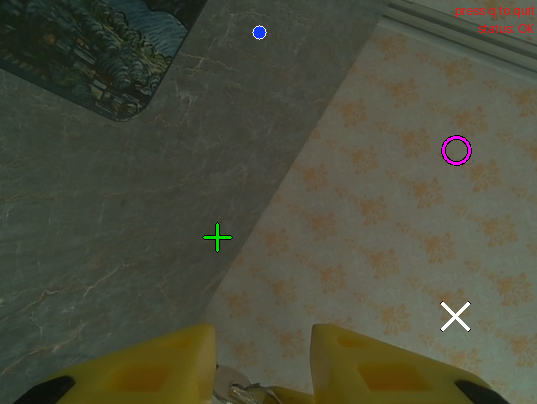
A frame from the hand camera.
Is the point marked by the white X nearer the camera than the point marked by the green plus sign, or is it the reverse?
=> the point marked by the green plus sign
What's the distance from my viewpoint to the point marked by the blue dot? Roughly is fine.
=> 337 millimetres
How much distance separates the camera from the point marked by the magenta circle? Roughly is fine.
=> 624 millimetres
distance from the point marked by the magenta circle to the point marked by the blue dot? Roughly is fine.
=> 443 millimetres
